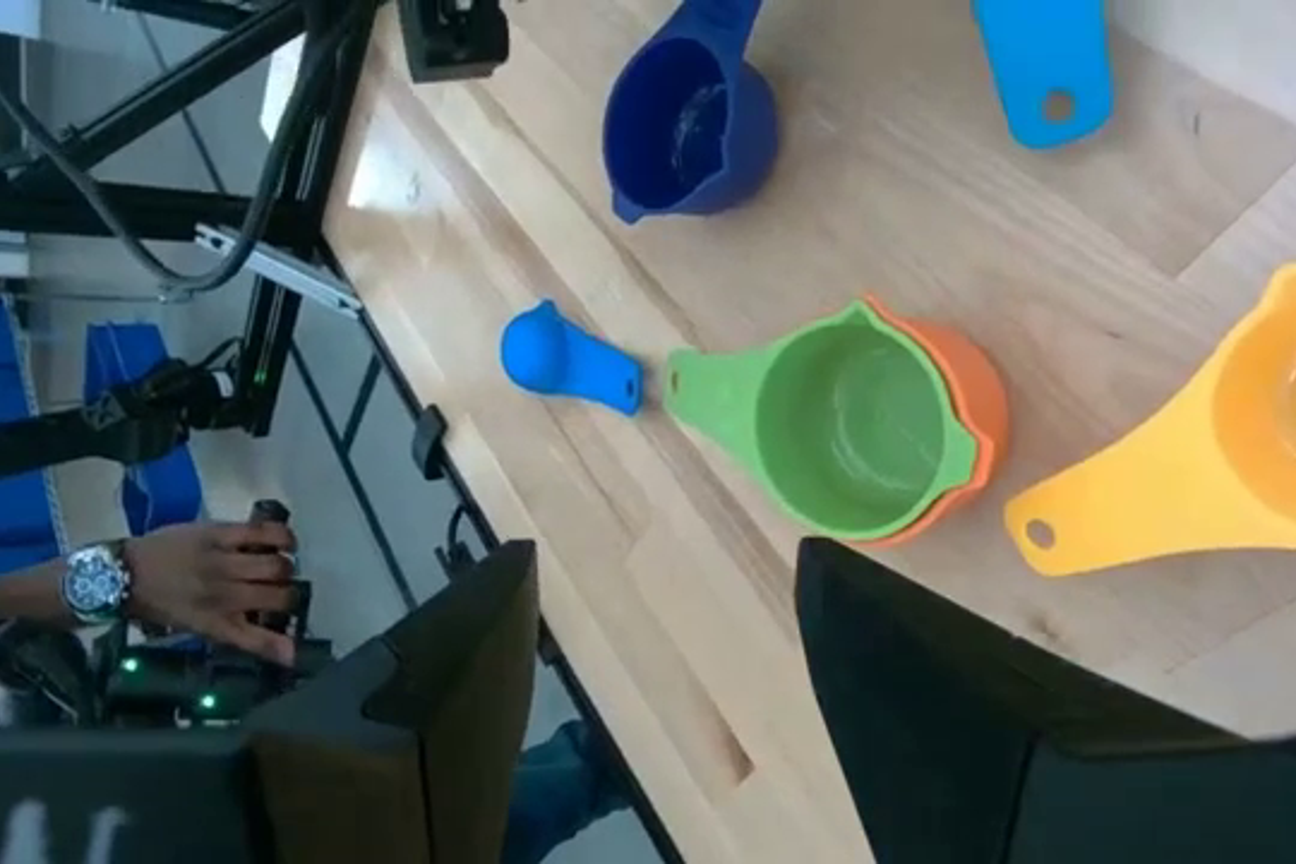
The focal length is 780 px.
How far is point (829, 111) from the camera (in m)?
0.327
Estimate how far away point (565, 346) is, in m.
0.461
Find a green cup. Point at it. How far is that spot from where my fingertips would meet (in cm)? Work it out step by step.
Where the fingertips would meet: pixel (663, 568), depth ≈ 10.9 cm
Green cup: pixel (822, 406), depth ≈ 31.5 cm
Forward = object depth − fingertip depth = 31.5 − 10.9 = 20.6 cm
Right of the fingertips ≈ 8.4 cm
Down from the fingertips ≈ -3.1 cm
Distance = √(forward² + right² + down²) = √(20.6² + 8.4² + (-3.1)²) = 22.5 cm
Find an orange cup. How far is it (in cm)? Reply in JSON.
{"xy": [966, 370], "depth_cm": 25.8}
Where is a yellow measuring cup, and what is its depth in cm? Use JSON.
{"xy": [1227, 476], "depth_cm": 20.4}
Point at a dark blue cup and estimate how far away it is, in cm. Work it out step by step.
Pixel: (690, 130)
Edge pixels: (606, 118), (771, 98)
Span in the image = √((771 − 606)² + (118 − 98)²) = 166 px
Physical span ≈ 7.3 cm
Depth = focal length × physical span / span in the image = 780 × 7.3 / 166 = 34.3 cm
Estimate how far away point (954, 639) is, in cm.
7.3
